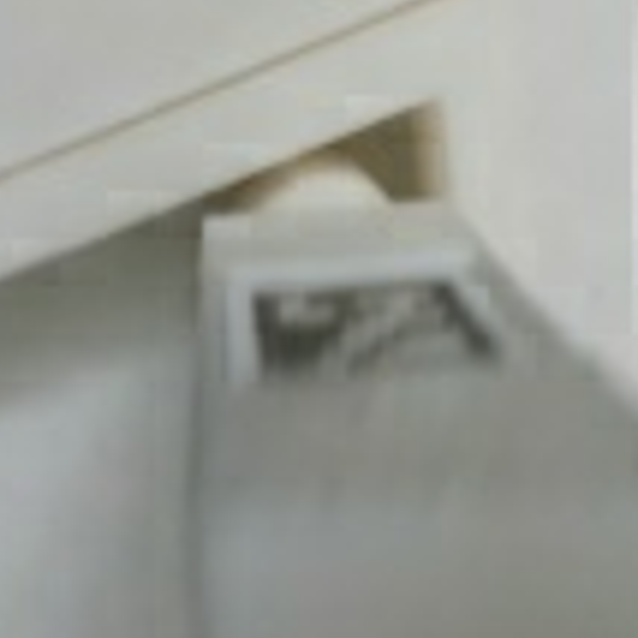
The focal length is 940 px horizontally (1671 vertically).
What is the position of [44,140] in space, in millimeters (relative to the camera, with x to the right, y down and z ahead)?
(-33, -12, 113)

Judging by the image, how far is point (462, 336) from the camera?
8.4cm

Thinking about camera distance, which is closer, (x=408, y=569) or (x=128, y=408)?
(x=408, y=569)

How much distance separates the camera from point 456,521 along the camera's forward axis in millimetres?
63

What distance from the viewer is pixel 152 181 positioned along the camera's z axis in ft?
0.378

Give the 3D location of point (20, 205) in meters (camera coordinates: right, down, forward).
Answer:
(-0.036, -0.008, 0.114)

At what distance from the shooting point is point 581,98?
0.119m

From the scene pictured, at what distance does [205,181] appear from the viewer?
0.116 m

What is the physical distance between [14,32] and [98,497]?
0.050 m

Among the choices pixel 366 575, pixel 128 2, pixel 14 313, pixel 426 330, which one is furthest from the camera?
pixel 14 313

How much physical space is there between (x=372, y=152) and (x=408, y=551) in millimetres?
67

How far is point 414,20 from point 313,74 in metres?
0.013

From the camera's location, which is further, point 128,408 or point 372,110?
point 128,408

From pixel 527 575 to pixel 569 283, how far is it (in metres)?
0.062

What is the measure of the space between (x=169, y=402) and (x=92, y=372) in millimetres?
12

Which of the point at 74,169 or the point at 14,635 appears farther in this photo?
the point at 14,635

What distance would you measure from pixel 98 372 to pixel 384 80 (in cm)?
5.5

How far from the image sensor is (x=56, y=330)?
0.144 m

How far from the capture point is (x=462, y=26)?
11.7 centimetres

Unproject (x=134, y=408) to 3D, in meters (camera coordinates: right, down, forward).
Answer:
(-0.029, 0.008, 0.146)

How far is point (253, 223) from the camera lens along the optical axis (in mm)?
121

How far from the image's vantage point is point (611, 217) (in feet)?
0.399

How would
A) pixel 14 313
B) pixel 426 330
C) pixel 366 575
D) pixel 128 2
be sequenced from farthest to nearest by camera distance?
1. pixel 14 313
2. pixel 128 2
3. pixel 426 330
4. pixel 366 575
